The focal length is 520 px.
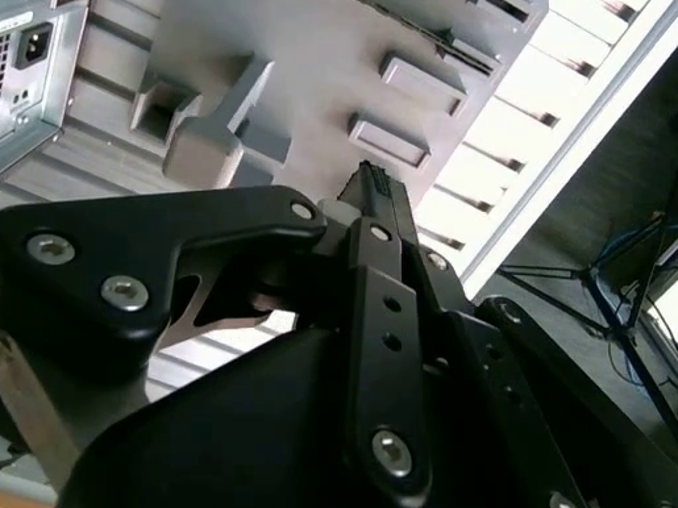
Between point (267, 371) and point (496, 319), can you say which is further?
point (496, 319)

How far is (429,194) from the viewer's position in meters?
0.400

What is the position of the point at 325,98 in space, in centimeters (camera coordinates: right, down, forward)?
(-0.9, -10.7, 35.3)

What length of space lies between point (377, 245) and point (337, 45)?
0.828 feet

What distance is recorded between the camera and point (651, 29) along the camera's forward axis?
12.95 inches

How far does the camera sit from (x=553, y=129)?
368 millimetres

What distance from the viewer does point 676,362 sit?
1.195 meters

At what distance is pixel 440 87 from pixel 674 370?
1.163m

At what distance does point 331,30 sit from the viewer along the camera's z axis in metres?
0.328

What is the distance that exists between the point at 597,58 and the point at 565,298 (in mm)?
1186

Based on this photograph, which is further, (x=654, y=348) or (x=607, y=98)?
(x=654, y=348)

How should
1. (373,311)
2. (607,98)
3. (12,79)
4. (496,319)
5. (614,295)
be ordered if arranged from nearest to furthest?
(373,311)
(496,319)
(12,79)
(607,98)
(614,295)

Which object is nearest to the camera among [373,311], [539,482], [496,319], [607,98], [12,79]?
[539,482]

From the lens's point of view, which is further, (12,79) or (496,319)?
(12,79)

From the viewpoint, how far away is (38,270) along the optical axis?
72 mm

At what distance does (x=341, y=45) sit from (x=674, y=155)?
1.230 meters

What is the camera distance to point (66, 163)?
0.397m

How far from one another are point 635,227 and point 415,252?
146.1 centimetres

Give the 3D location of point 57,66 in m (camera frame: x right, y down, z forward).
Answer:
(-0.190, -0.126, 0.342)

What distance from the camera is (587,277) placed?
129.7 cm

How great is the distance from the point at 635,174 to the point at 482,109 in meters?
1.128

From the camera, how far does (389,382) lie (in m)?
0.079

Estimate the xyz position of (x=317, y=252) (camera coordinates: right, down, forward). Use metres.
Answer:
(-0.005, -0.001, 0.115)
